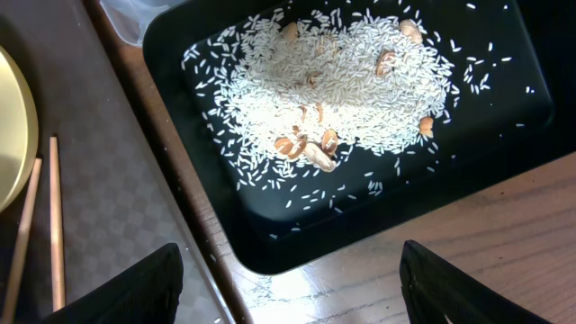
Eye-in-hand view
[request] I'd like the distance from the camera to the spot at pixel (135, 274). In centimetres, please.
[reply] Estimated at 7.1 cm.
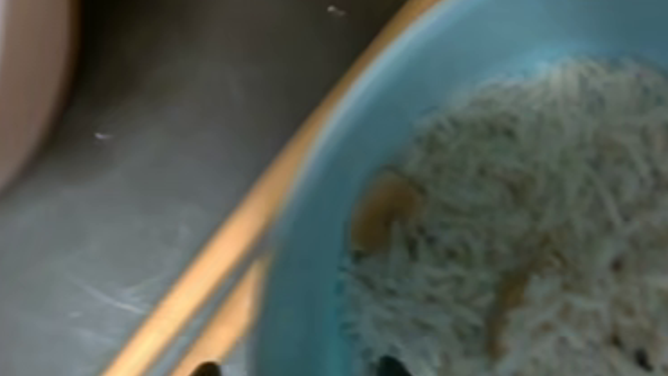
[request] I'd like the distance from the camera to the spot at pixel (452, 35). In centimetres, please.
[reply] Estimated at 10.3 cm.
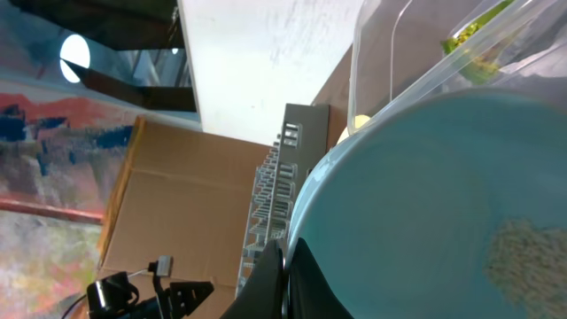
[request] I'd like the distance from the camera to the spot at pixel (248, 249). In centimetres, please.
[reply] Estimated at 95.2 cm.
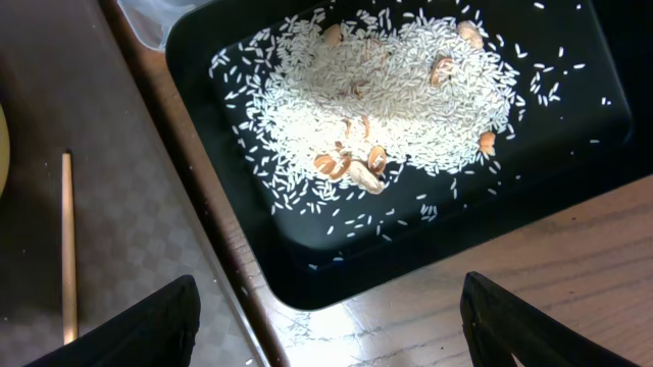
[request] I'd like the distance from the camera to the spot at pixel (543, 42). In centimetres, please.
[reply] Estimated at 21.3 cm.
